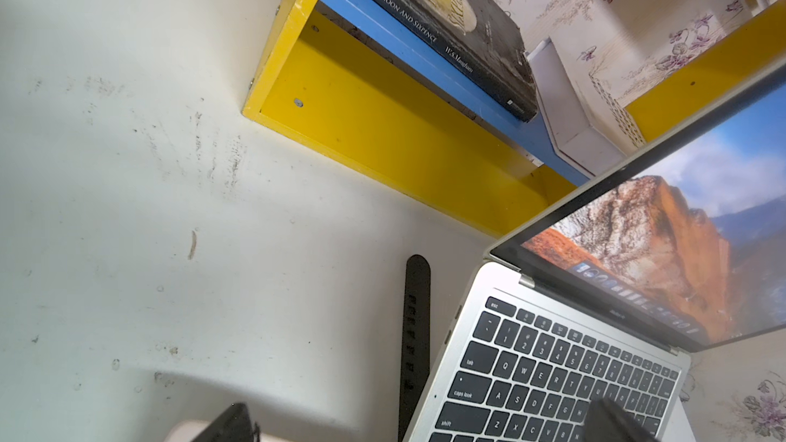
**Question:** Measure how far the stand near (416, 340) is from the gripper's fingertips. A rough figure will do.
**Answer:** About 0.25 meters

